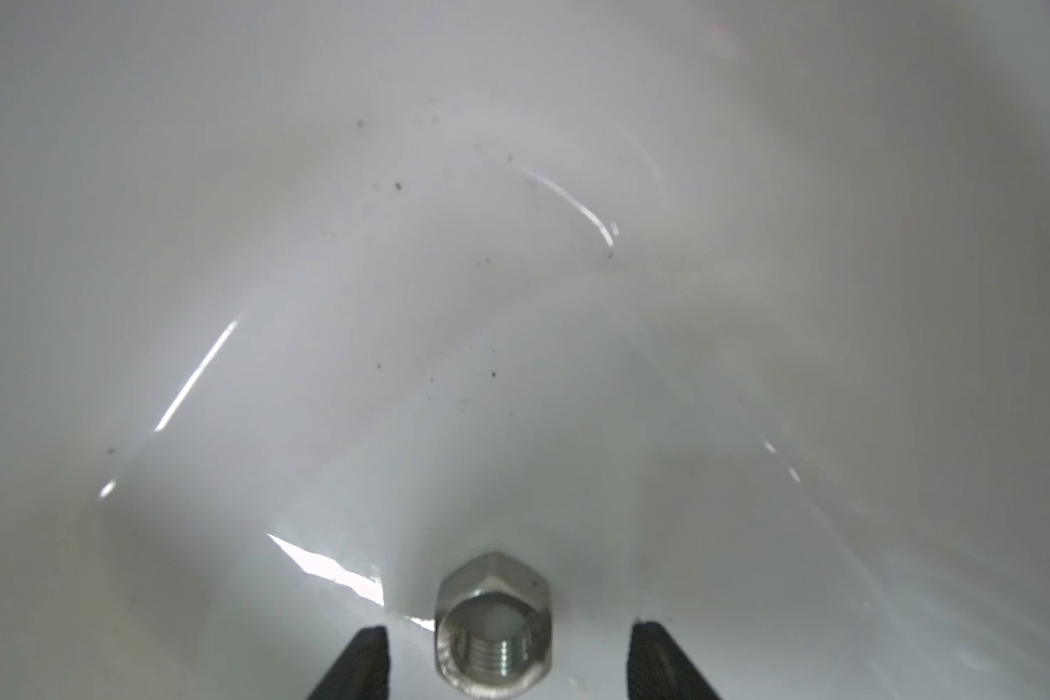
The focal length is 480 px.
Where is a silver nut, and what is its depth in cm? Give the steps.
Pixel: (494, 614)
Edges: (435, 627), (551, 627)
Apparent size = 551 - 435 = 116 px
Real size ≈ 2.4 cm
Distance from the camera = focal length · real size / apparent size = 480 · 2.4 / 116 = 9.9 cm
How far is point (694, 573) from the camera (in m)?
0.105
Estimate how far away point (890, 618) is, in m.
0.105
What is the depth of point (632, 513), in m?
0.102
